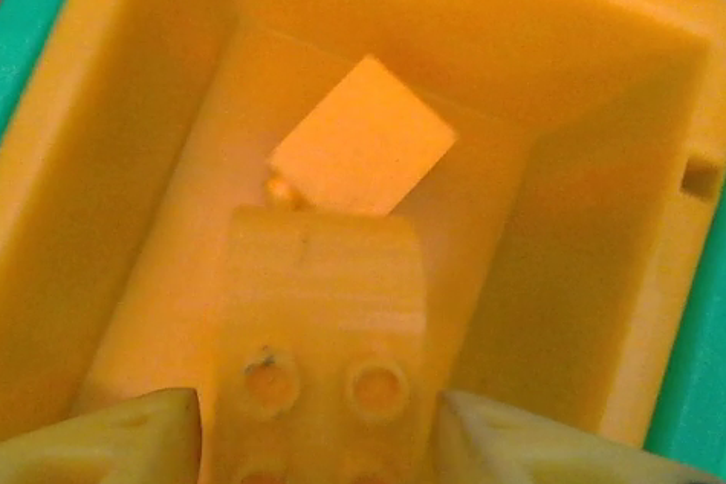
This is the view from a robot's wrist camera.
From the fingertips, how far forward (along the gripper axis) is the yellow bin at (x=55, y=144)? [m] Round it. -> 0.03 m
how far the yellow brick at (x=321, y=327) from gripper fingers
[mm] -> 17 mm
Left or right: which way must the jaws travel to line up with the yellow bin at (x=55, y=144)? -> left
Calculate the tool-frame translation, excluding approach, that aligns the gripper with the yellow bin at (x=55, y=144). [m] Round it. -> left 0.05 m and up 0.04 m
